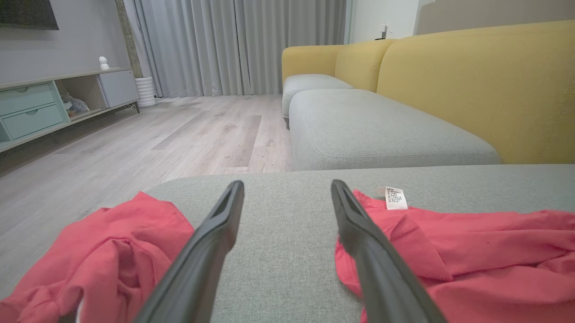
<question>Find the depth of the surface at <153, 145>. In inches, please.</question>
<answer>64.0 inches</answer>
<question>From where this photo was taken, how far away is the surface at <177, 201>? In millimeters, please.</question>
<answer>359 millimeters</answer>
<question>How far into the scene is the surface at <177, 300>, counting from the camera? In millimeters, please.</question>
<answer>65 millimeters</answer>
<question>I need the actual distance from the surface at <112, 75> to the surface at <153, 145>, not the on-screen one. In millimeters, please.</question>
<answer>1142 millimeters</answer>
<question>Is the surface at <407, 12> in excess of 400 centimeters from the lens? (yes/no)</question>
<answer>no</answer>
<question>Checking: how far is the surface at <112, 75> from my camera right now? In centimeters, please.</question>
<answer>209.2 centimeters</answer>
